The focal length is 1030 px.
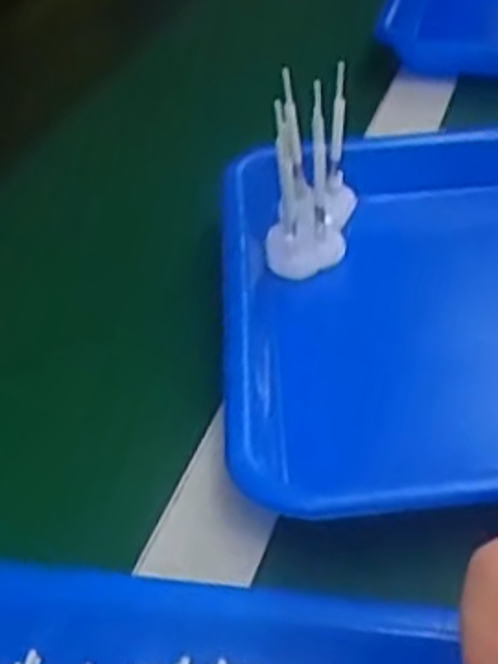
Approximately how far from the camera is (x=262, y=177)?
495mm

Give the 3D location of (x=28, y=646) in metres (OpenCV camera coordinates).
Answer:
(-0.066, 0.095, 0.323)

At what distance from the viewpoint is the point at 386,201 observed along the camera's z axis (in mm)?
509

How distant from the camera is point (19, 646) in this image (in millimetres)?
322

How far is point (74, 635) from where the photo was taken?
1.052ft

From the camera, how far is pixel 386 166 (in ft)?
1.703

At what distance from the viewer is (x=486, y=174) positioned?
524 millimetres

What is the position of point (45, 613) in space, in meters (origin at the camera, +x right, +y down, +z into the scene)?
(-0.061, 0.085, 0.322)

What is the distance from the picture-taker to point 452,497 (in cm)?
34.0

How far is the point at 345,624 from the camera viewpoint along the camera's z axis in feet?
0.986

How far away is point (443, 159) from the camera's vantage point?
0.524m

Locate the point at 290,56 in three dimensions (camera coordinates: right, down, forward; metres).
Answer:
(0.062, -0.406, 1.502)
